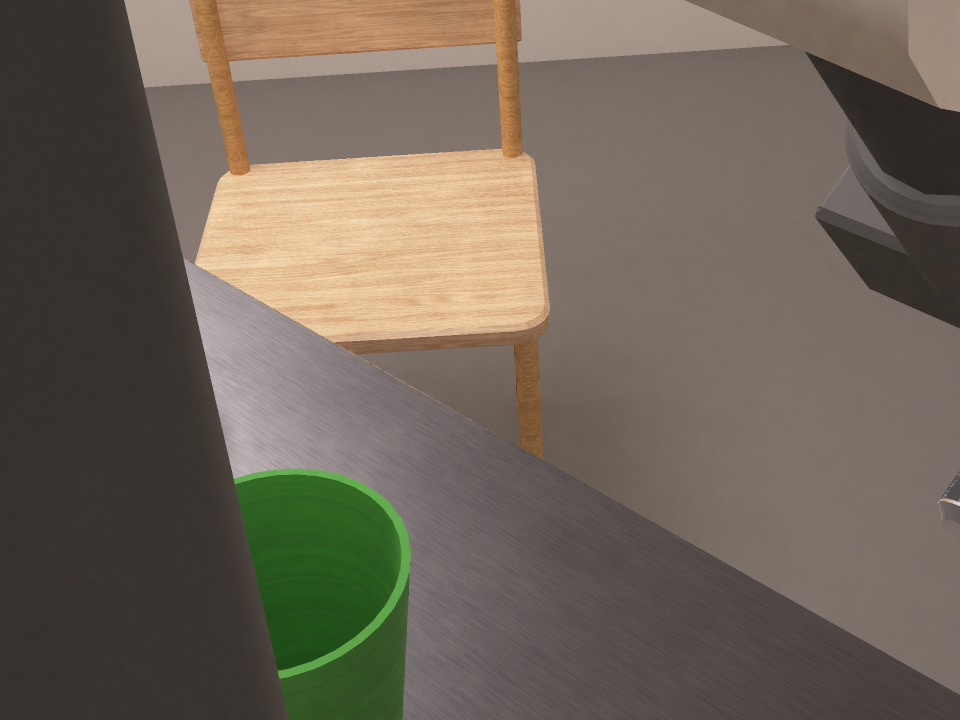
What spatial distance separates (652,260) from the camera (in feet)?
7.664

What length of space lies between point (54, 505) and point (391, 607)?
10.67 inches

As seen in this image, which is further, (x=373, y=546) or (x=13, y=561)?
(x=373, y=546)

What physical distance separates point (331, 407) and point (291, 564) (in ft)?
0.575

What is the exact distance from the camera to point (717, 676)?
487mm

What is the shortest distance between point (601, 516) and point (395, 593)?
18.2 centimetres

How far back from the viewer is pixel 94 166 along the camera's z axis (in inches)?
4.56

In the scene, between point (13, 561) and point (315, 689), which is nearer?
point (13, 561)

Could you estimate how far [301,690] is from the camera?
379 millimetres

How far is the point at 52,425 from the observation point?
0.399 feet

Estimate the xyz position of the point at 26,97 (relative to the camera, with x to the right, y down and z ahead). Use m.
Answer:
(-0.038, -0.022, 0.106)

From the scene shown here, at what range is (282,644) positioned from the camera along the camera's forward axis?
477 millimetres

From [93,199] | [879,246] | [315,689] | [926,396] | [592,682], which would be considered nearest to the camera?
[93,199]

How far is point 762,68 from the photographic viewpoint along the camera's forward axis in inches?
114.78

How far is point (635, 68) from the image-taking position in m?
2.956

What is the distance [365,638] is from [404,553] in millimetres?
35

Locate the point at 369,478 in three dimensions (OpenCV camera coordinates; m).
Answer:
(-0.051, 0.055, 0.586)

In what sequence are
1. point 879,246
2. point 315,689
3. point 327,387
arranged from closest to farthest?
point 879,246
point 315,689
point 327,387

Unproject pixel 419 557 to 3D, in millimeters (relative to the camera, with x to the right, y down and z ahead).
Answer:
(-26, 85, 545)

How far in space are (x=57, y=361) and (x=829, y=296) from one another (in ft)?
7.212

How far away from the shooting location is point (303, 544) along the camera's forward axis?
17.91 inches

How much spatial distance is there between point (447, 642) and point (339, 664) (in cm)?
13.5
